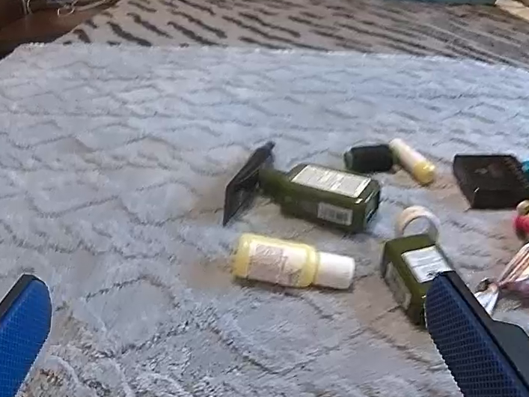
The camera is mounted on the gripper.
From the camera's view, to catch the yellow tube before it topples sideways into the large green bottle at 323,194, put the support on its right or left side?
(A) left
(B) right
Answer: (A) left
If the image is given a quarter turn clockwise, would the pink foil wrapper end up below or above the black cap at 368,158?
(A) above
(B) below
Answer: (B) below
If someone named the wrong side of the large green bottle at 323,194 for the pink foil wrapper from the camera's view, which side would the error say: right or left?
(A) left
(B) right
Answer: (A) left
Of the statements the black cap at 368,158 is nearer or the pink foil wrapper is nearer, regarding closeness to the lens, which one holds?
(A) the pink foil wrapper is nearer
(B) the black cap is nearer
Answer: (A) the pink foil wrapper is nearer
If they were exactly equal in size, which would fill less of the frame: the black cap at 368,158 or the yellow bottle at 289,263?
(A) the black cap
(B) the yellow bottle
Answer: (A) the black cap
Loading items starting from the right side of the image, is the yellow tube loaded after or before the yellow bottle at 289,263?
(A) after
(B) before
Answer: (B) before
